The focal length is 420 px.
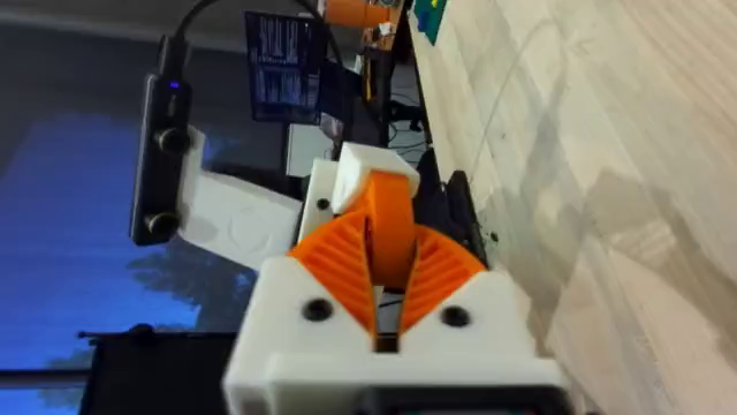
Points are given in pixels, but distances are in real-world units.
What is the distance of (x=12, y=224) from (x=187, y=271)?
3.145 ft

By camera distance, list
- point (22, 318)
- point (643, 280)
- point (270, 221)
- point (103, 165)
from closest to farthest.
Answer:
point (643, 280), point (270, 221), point (22, 318), point (103, 165)

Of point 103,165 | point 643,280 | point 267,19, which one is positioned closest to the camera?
point 643,280

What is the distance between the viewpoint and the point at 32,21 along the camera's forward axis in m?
2.928

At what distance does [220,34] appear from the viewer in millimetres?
3191

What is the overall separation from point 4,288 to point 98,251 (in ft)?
1.437

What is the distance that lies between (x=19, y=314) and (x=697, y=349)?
2781mm

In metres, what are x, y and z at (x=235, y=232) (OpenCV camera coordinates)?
(-0.098, 0.022, 0.300)

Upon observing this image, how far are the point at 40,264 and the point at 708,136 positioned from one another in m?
2.861

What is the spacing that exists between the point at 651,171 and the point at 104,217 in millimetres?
2829

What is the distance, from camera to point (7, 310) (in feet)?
6.950

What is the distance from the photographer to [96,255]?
2.362m

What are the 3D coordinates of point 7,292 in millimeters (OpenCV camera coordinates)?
(-1876, 467, 2158)

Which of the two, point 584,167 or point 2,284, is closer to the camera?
point 584,167

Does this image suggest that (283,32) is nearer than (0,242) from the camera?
Yes

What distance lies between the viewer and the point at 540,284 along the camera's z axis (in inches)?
13.34

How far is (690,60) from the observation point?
0.223m

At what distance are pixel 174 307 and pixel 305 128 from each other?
1.578 m

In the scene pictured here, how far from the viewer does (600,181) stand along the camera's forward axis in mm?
281

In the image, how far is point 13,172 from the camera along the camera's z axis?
245.2cm

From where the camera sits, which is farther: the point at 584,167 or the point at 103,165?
the point at 103,165

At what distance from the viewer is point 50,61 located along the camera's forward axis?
2.846 m

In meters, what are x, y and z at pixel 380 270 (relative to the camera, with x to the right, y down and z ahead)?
(0.003, 0.029, 0.175)
